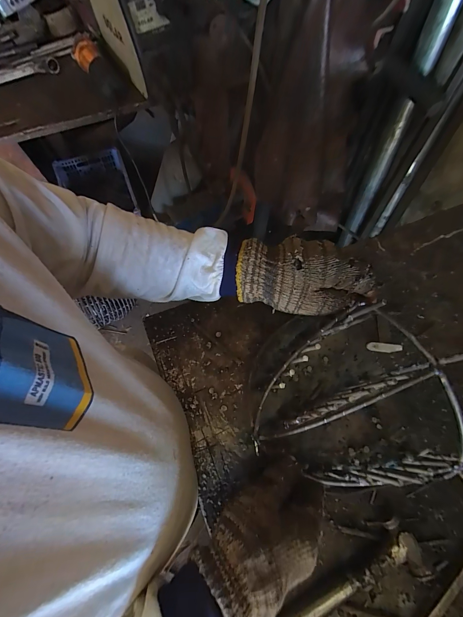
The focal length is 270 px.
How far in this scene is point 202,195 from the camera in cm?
118.2

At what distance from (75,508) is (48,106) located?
1022 millimetres

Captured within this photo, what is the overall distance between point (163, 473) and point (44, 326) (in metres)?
0.157

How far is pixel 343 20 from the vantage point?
0.591 metres

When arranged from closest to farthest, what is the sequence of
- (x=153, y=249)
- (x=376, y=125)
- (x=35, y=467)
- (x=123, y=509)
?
(x=35, y=467)
(x=123, y=509)
(x=153, y=249)
(x=376, y=125)

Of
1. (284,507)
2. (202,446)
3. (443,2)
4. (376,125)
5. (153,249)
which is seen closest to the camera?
(284,507)

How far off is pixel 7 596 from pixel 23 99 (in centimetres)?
112.8

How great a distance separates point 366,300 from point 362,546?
282mm

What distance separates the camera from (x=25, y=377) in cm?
15.1

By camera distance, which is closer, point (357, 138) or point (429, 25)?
point (429, 25)

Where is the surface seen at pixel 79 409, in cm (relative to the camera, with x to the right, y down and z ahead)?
(-10.2, 6.9, 18.1)

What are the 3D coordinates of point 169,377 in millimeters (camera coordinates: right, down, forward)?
(-85, 94, 368)

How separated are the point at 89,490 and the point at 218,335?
242 mm

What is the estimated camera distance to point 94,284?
1.028 feet

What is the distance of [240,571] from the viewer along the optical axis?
215 mm

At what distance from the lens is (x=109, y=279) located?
31.0 centimetres

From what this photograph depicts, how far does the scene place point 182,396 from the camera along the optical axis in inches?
14.17

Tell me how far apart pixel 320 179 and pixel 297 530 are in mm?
926

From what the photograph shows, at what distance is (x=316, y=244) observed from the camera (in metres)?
0.313

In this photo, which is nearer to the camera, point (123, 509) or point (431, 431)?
point (123, 509)

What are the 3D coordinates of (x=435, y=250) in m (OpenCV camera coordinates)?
(0.338, -0.094, 0.463)

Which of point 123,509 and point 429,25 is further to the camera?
point 429,25

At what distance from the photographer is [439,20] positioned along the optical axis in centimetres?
75.4
